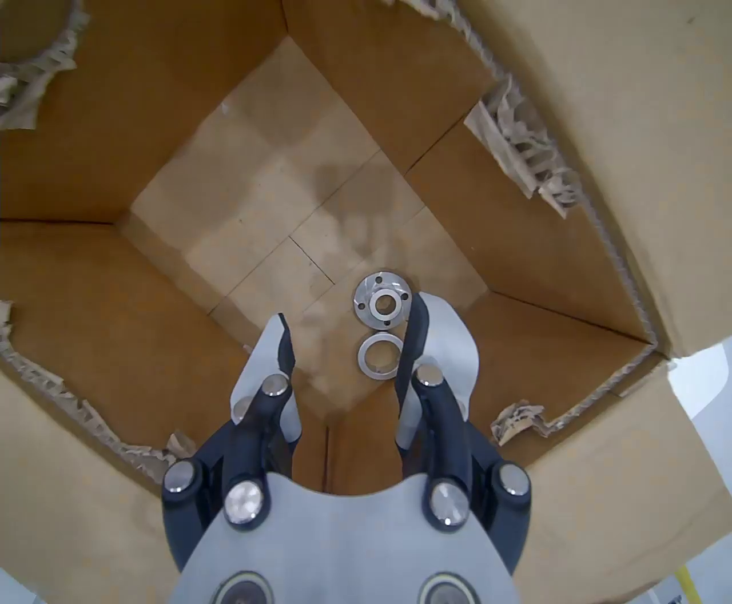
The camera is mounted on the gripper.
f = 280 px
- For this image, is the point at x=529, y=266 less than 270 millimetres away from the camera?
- yep
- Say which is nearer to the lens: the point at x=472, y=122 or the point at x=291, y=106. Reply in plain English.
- Between the point at x=472, y=122 and the point at x=291, y=106, the lens is nearest to the point at x=472, y=122.
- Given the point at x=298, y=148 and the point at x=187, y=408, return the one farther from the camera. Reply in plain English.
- Of the point at x=298, y=148 and the point at x=187, y=408, the one sitting further away is the point at x=298, y=148.
